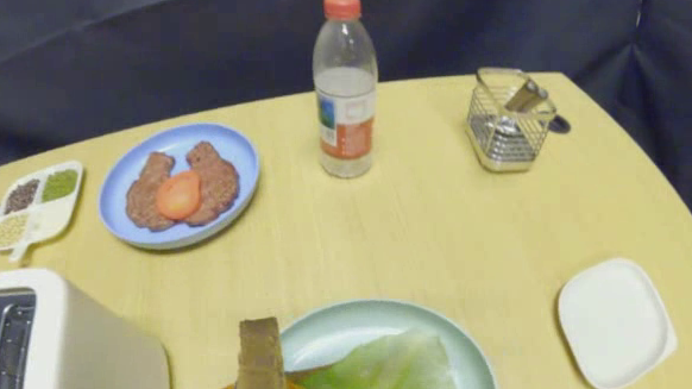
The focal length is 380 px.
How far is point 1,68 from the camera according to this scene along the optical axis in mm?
432

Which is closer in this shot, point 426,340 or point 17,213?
point 426,340

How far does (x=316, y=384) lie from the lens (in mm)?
258

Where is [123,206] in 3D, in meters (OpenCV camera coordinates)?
(-0.265, 0.013, 0.404)

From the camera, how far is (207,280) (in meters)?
0.353

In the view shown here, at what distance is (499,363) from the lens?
28.5 centimetres

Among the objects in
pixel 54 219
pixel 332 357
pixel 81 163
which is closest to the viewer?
pixel 332 357

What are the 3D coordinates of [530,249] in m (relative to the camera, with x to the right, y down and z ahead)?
(0.202, 0.062, 0.374)

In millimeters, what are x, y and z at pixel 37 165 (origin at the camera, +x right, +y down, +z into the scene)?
(-503, -66, 483)

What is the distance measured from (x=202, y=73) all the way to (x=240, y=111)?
14.7cm

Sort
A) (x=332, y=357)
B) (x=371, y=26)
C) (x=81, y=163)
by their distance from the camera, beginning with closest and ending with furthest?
1. (x=332, y=357)
2. (x=81, y=163)
3. (x=371, y=26)

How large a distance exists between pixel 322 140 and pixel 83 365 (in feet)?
1.146

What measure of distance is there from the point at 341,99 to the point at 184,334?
0.976 feet

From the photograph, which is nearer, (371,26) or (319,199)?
(319,199)

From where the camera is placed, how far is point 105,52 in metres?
0.522

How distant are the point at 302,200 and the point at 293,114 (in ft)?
0.631

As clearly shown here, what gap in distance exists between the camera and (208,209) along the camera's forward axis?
395 mm

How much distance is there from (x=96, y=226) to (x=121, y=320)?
0.236 meters

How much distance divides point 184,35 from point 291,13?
0.188 meters

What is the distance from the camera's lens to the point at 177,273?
0.358 metres

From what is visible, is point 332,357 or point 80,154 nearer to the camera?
point 332,357

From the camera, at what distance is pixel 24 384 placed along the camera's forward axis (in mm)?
117

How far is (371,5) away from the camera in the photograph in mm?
610
